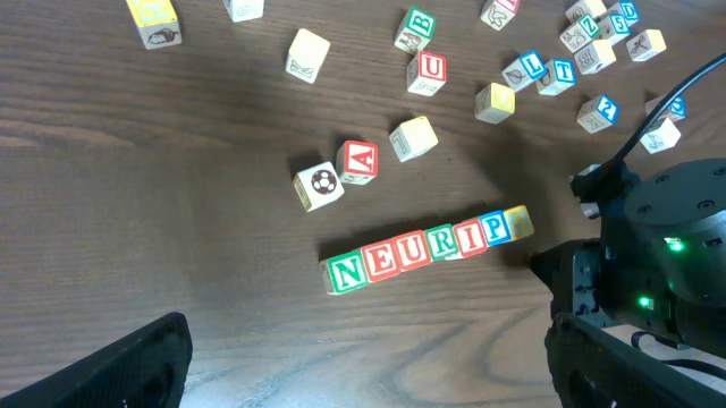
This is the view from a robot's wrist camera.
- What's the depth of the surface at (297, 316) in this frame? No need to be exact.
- 30 centimeters
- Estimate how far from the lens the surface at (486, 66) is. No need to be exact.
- 43 centimeters
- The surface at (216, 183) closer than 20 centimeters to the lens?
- No
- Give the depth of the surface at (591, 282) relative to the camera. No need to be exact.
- 29 centimeters
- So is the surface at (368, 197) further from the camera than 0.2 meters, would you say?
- Yes
